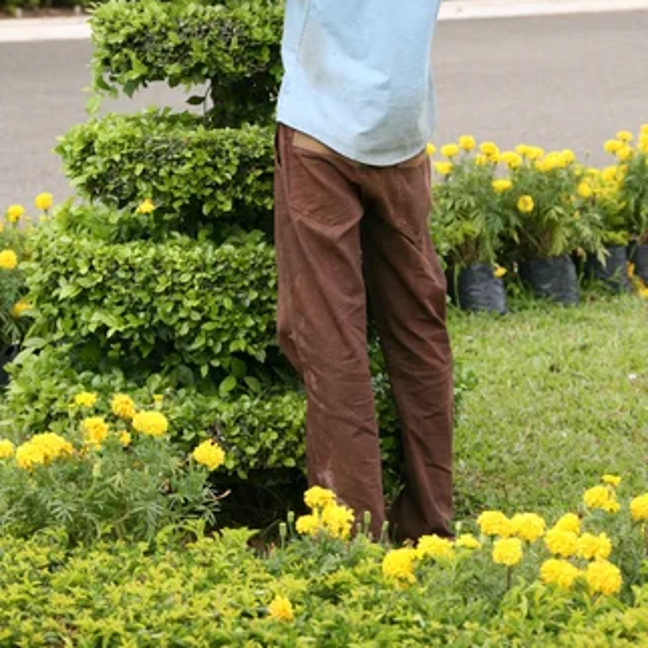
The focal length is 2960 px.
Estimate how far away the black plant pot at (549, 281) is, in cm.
1096.1
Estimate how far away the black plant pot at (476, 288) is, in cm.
1063.0
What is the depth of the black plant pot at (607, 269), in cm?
1133.5
